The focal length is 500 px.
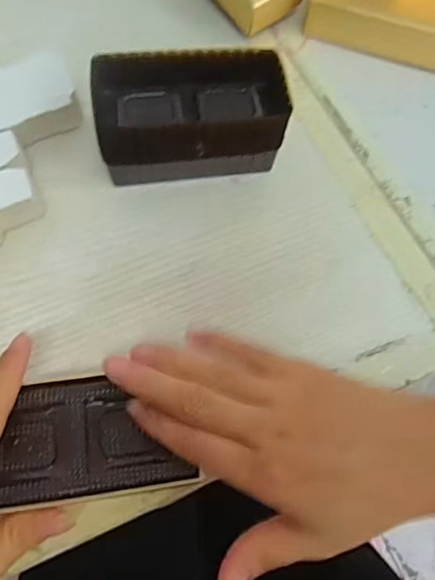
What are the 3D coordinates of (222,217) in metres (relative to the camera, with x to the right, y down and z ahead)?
(0.003, -0.047, 0.325)

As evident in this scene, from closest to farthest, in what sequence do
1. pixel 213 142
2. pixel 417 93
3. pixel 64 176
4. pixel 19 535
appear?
pixel 19 535 < pixel 213 142 < pixel 64 176 < pixel 417 93

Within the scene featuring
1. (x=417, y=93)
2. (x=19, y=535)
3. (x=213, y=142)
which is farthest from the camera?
(x=417, y=93)

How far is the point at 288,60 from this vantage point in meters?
0.383

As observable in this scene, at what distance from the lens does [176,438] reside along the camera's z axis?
0.752 ft

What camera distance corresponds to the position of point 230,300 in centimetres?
30.3

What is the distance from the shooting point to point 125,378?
235 millimetres

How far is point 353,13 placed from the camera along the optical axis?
1.227 ft

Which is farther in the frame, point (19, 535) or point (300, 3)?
point (300, 3)

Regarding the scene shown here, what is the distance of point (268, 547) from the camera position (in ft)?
0.759

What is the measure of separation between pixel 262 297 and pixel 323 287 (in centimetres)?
3.8

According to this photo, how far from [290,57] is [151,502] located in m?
0.327

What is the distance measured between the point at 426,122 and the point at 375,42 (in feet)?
0.258

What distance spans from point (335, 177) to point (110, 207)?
0.500 feet

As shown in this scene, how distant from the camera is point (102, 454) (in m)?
0.244

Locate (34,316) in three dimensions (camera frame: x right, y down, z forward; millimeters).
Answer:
(-107, 15, 293)

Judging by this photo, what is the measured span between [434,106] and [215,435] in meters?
0.297

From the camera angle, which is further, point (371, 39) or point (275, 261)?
point (371, 39)

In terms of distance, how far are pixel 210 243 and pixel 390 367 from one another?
5.08 inches

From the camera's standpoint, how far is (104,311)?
0.297m

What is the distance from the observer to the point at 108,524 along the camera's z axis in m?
0.259

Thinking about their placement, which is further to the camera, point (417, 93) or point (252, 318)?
point (417, 93)

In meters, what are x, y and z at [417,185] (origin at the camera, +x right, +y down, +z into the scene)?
(0.135, -0.071, 0.339)
